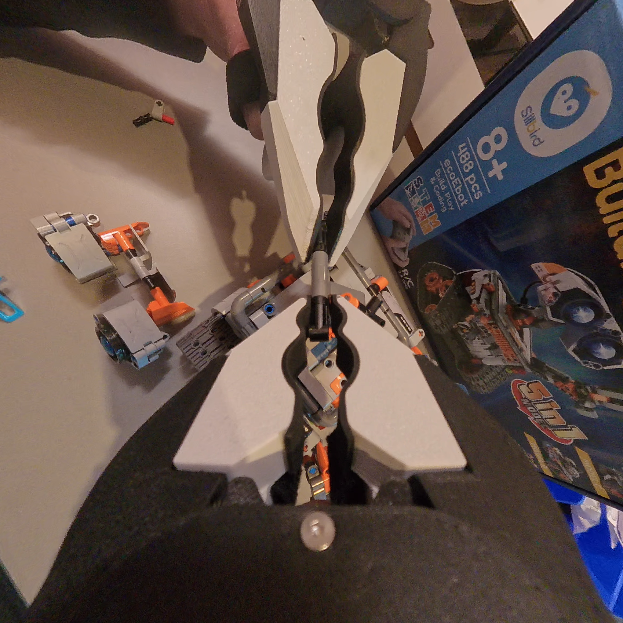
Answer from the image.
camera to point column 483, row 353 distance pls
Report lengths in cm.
That's 27.3cm.

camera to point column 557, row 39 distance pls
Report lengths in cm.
That's 15.1cm.

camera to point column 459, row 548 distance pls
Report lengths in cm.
That's 4.5cm.

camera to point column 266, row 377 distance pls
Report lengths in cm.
That's 8.5cm.

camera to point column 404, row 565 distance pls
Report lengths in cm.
That's 4.3cm.

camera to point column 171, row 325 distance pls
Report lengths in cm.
That's 26.1cm.

